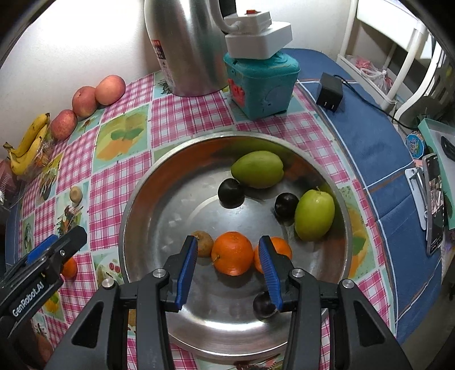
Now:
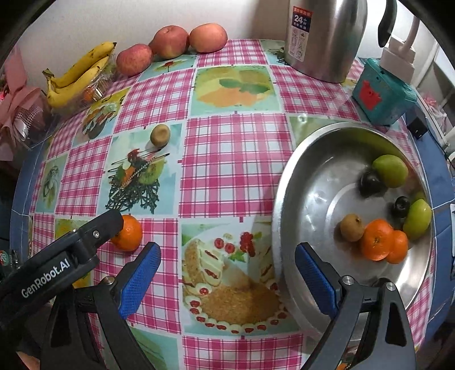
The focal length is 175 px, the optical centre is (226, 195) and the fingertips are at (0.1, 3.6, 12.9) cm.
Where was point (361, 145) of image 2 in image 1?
[224, 151]
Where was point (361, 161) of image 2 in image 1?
[226, 168]
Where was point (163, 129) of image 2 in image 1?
[74, 190]
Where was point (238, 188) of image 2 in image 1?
[116, 225]
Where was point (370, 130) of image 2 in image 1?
[220, 136]
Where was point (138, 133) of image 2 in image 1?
[67, 193]
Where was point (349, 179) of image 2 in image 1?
[209, 193]
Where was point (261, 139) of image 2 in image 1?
[131, 180]
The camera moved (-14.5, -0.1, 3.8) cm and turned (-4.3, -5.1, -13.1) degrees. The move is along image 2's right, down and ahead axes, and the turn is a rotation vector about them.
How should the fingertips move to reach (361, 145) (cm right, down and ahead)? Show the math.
In image 1: (224, 151)
Lens distortion: too large to triangulate
Estimated depth ≈ 15.9 cm
Right of the camera ≈ 16.3 cm
Down from the camera ≈ -6.2 cm
From the fingertips = (right, down, depth) - fingertips = (16.3, -6.2, 15.9) - (0.1, 3.6, 12.9) = (16.2, -9.8, 3.0) cm
Would closing now pinch that exact spot? no
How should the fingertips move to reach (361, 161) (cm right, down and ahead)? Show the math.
In image 1: (226, 168)
Lens distortion: too large to triangulate
Estimated depth ≈ 16.7 cm
Right of the camera ≈ 16.9 cm
Down from the camera ≈ -4.3 cm
From the fingertips = (right, down, depth) - fingertips = (16.9, -4.3, 16.7) - (0.1, 3.6, 12.9) = (16.8, -7.9, 3.8) cm
Would closing now pinch that exact spot? no
